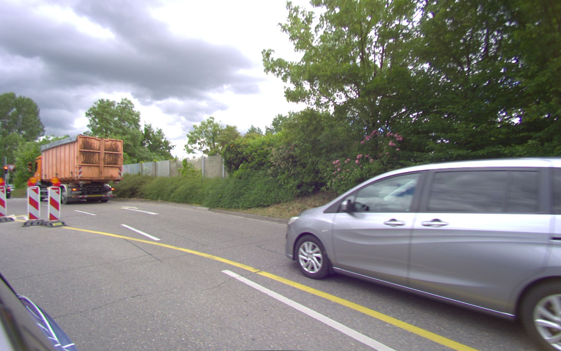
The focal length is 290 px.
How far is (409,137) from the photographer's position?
8.54 m

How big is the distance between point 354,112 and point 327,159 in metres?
1.85

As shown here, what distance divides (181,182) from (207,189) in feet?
12.4

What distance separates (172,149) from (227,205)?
43.6m

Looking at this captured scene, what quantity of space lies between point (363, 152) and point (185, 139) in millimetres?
11833

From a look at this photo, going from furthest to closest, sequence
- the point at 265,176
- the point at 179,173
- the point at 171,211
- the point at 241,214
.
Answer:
the point at 179,173
the point at 171,211
the point at 265,176
the point at 241,214

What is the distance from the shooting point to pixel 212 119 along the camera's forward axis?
1741 centimetres

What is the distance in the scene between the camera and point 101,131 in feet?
140

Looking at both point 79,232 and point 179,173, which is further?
point 179,173

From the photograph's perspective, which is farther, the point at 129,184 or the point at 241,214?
the point at 129,184

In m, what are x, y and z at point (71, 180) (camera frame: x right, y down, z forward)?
(-11.63, 0.33, 16.57)

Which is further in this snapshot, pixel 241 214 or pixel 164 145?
pixel 164 145

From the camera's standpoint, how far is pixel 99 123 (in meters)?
42.3

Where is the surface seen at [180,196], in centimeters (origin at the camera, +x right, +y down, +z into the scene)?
(-504, 112, 1529)

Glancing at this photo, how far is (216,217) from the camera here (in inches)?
462

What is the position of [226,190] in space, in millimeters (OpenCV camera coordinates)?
(-2131, 678, 12555)

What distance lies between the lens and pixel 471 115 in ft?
22.9

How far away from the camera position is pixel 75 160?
53.2 feet

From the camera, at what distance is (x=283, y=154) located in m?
11.6

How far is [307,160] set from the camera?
429 inches

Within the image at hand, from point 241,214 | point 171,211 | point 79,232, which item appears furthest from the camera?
point 171,211

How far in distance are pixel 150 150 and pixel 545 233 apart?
53.5 m

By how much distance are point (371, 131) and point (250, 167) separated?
5149 mm
